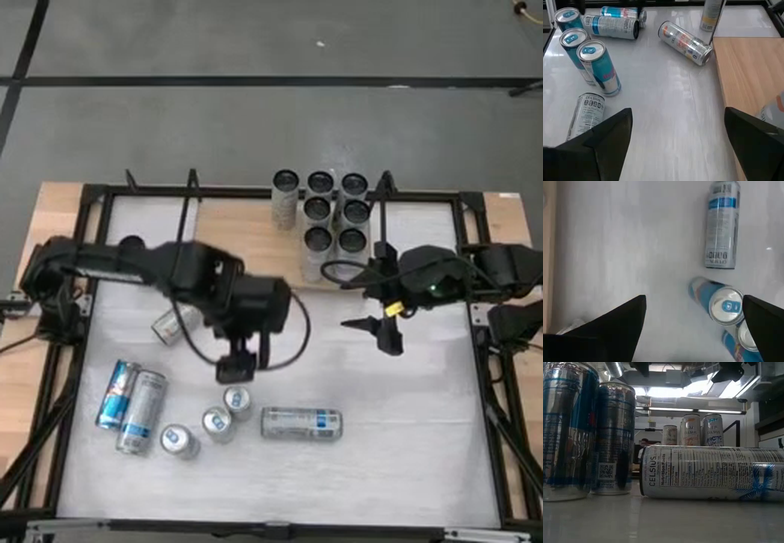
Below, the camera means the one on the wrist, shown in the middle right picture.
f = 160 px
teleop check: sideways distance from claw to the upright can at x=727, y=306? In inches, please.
2.1 inches to the right
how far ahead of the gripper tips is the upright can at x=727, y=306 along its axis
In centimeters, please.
About 8.4 centimeters
